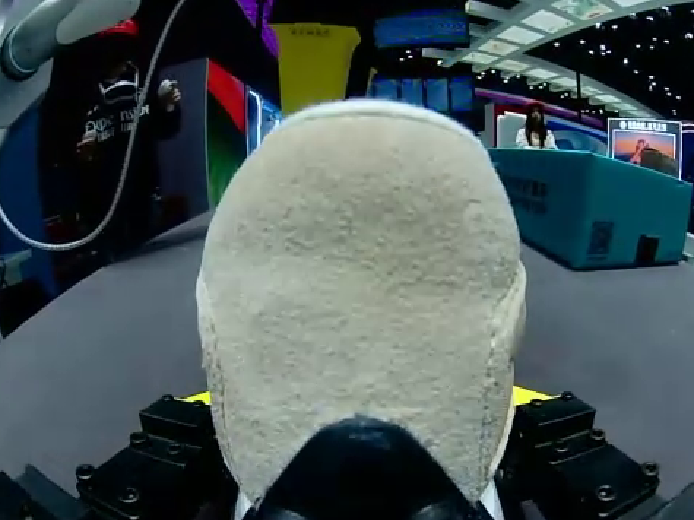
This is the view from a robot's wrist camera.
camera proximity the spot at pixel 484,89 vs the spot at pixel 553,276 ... spot at pixel 553,276
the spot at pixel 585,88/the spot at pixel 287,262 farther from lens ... spot at pixel 585,88
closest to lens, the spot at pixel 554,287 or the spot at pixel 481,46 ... spot at pixel 554,287
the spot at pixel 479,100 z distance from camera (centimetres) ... 599
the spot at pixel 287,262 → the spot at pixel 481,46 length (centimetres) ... 809
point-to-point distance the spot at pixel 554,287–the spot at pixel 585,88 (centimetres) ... 873
